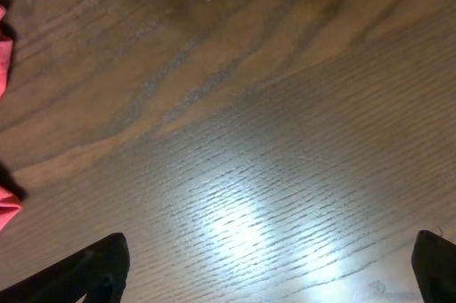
Operator: How much space is there between your fingertips and the cloth seen at (2,203)?
Robot: 223 millimetres
